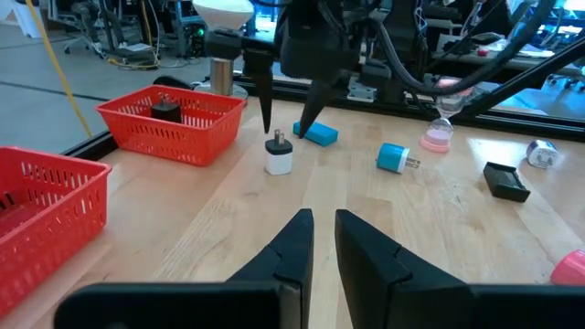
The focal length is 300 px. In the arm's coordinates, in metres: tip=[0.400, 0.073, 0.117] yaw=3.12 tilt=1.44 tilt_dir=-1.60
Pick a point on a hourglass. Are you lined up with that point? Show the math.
Hourglass: at (435, 141)
Spot straight below the gripper: below the image
Gap right in the image ~ 0.204 m
Gap up in the image ~ 0.317 m
Image right, in the arm's axes = (cos(yaw), sin(yaw)) = (cos(3.12), sin(3.12)) = (-1.000, 0.022)
Image up, in the arm's axes = (-sin(yaw), cos(yaw)) = (-0.022, -1.000)
Move = gap right * image right + gap up * image up = 0.204 * (-1.000, 0.022) + 0.317 * (-0.022, -1.000) = (-0.211, -0.313) m
Goal = tip + move = (0.400, 0.073) + (-0.211, -0.313) = (0.189, -0.240) m
Distance to move = sqrt((-0.211)**2 + (-0.313)**2) = 0.377 m
Lined up (within 0.02 m)? 0.377 >= 0.02, so no
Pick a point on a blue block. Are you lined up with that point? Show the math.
Blue block: at (322, 133)
Spot straight below the gripper: below the image
Gap right in the image ~ 0.035 m
Gap up in the image ~ 0.311 m
Image right, in the arm's axes = (cos(yaw), sin(yaw)) = (cos(3.12), sin(3.12)) = (-1.000, 0.022)
Image up, in the arm's axes = (-sin(yaw), cos(yaw)) = (-0.022, -1.000)
Move = gap right * image right + gap up * image up = 0.035 * (-1.000, 0.022) + 0.311 * (-0.022, -1.000) = (-0.042, -0.310) m
Goal = tip + move = (0.400, 0.073) + (-0.042, -0.310) = (0.358, -0.237) m
Distance to move = sqrt((-0.042)**2 + (-0.310)**2) = 0.313 m
Lined up (within 0.02 m)? 0.313 >= 0.02, so no
